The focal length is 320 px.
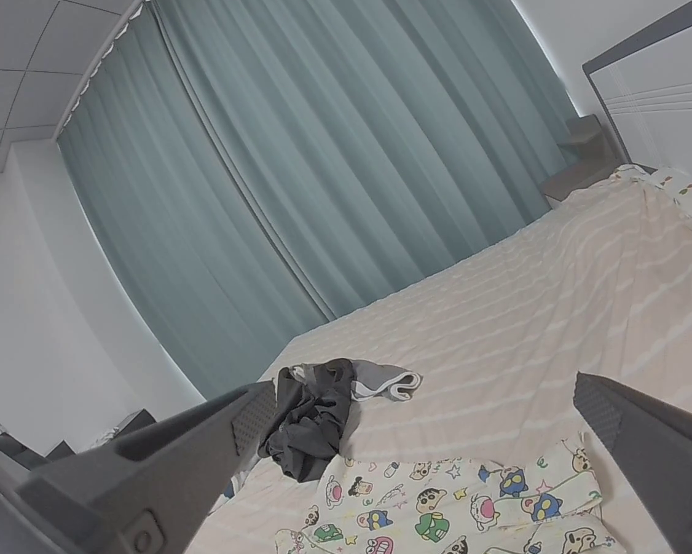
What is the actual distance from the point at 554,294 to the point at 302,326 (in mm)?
1629

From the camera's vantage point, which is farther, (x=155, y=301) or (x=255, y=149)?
(x=155, y=301)

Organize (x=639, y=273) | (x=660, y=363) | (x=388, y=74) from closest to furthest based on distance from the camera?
1. (x=660, y=363)
2. (x=639, y=273)
3. (x=388, y=74)

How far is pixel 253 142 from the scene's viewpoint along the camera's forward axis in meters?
1.703

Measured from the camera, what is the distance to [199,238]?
207.5 cm

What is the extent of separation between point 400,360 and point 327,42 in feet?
4.969

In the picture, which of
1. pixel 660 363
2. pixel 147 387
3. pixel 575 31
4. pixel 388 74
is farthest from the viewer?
pixel 147 387

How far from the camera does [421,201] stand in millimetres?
1536

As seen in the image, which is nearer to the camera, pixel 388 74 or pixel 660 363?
pixel 660 363

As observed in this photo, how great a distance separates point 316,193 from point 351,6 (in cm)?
100.0

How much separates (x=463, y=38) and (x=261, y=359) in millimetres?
2363

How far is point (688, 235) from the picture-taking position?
34.1cm

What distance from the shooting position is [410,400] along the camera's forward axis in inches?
29.13

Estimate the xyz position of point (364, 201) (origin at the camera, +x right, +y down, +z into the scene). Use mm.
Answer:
(88, -391, 1632)

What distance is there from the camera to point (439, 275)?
1356 mm

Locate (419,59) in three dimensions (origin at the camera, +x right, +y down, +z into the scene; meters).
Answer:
(0.315, -1.028, 1.266)

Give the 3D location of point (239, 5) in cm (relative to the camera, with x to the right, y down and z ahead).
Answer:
(-70.1, -149.5, 142.2)

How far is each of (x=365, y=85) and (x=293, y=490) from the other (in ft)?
5.278

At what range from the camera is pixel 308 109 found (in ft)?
5.040

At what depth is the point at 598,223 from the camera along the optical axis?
23.29 inches

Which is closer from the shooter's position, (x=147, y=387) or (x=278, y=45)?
(x=278, y=45)

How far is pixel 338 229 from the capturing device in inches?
68.51

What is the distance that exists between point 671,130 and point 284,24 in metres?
1.797
